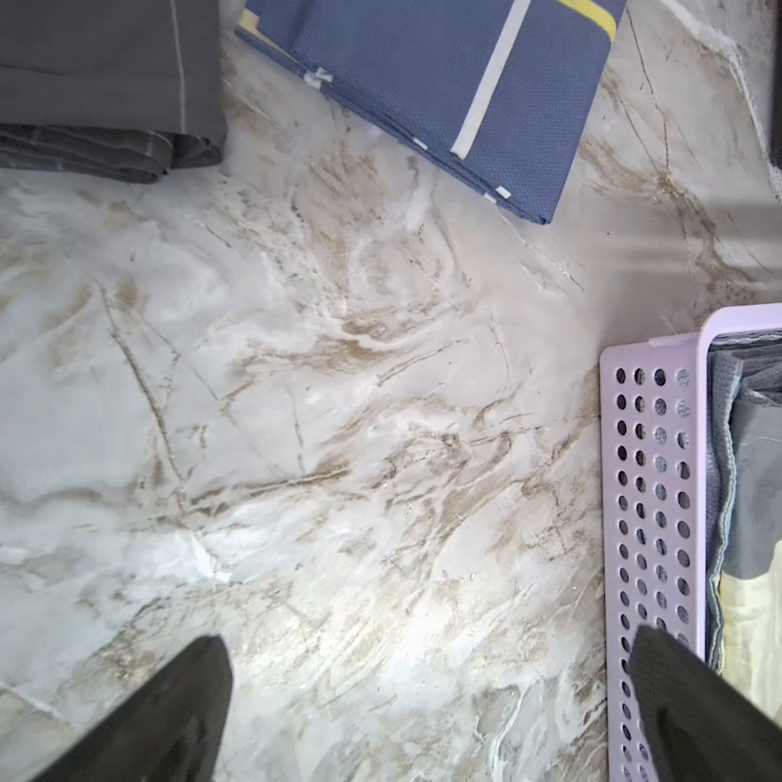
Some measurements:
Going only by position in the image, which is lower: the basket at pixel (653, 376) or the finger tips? The finger tips.
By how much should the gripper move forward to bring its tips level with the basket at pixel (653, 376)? 15.0 cm.
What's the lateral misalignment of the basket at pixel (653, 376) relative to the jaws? Right 11.7 cm.
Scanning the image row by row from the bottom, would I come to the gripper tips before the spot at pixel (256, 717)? No.
